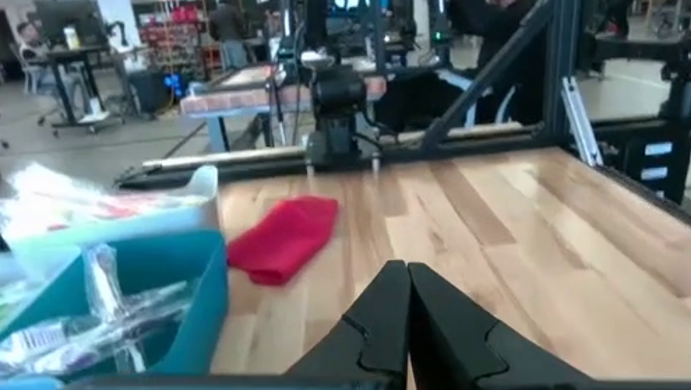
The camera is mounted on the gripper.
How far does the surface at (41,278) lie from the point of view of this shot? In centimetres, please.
About 42.3 centimetres.
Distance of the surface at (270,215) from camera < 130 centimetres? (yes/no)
Yes.
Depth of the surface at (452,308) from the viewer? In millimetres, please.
That's 79 millimetres.
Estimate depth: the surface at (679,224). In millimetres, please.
The surface at (679,224) sits about 467 millimetres away.
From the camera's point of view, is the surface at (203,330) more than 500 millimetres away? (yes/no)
No.
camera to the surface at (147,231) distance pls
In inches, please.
Estimated at 17.4 inches.
